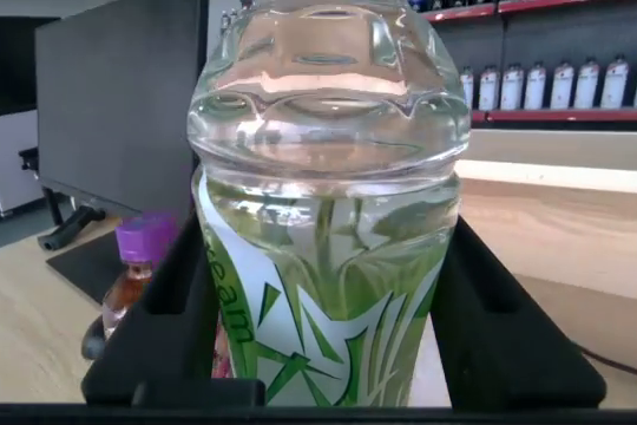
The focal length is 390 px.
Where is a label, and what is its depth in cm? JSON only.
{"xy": [565, 71], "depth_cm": 143.8}
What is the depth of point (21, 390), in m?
0.380
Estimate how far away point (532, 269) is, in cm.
44.8
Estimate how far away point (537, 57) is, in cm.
158.7
